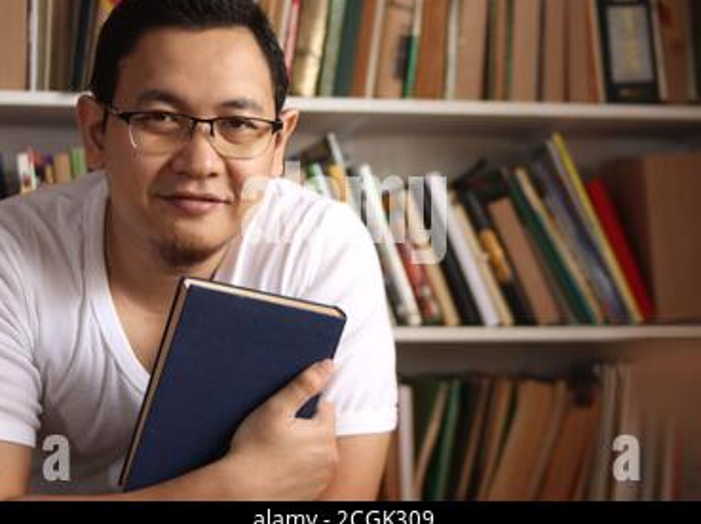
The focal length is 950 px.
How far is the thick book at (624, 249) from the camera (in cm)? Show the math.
Edges: (592, 178), (651, 319)
Actual size ≈ 25.7 cm
Apparent size = √((651 - 592)² + (319 - 178)²) = 153 px
Depth = focal length · actual size / apparent size = 950 · 25.7 / 153 = 159.6 cm
